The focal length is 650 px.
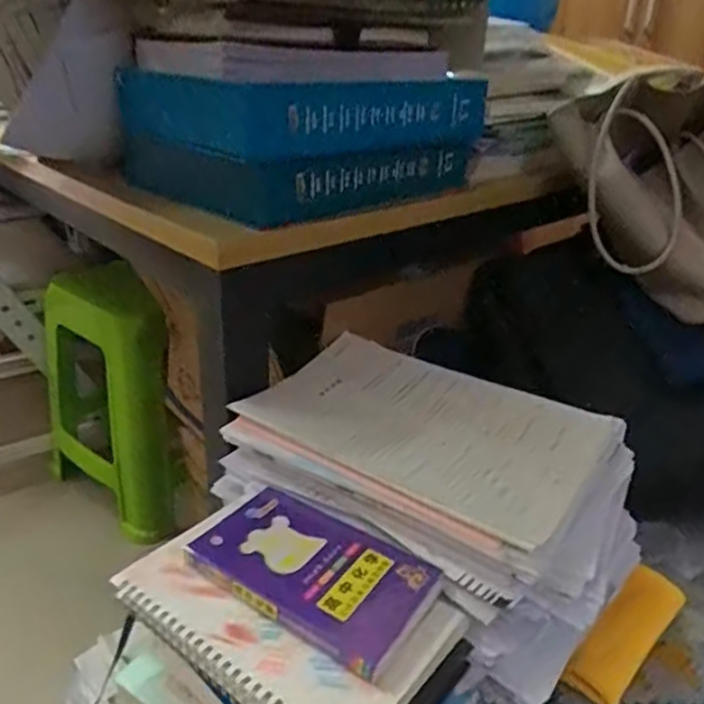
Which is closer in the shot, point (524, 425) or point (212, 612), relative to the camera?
point (212, 612)

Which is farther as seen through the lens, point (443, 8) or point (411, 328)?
point (411, 328)

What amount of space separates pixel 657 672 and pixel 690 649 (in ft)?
0.15

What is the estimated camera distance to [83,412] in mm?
1586

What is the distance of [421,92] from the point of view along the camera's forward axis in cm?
62.5

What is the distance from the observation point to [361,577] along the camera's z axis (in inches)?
18.13

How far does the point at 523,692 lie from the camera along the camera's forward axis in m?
0.46

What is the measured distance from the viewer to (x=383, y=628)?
0.43 m

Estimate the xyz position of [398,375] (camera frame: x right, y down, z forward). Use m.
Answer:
(0.048, 0.025, 0.666)

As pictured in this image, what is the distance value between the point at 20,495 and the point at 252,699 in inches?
47.88

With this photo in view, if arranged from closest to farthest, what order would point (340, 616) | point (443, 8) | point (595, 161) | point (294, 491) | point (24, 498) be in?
1. point (340, 616)
2. point (294, 491)
3. point (443, 8)
4. point (595, 161)
5. point (24, 498)

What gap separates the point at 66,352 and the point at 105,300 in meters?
0.35

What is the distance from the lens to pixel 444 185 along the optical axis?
722mm

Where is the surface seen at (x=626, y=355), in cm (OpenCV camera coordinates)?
(34.2, 0.4, 80.6)

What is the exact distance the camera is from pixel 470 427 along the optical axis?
59.3cm

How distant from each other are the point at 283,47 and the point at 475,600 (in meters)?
0.47

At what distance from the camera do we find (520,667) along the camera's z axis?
0.46 meters

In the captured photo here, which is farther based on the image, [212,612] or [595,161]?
[595,161]

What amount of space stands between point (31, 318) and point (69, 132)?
730 millimetres

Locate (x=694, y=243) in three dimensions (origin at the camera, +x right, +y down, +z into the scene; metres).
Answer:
(0.398, -0.126, 0.752)

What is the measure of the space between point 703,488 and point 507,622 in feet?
1.24

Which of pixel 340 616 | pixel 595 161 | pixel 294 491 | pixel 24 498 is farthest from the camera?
pixel 24 498

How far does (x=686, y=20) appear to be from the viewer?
1.63 m
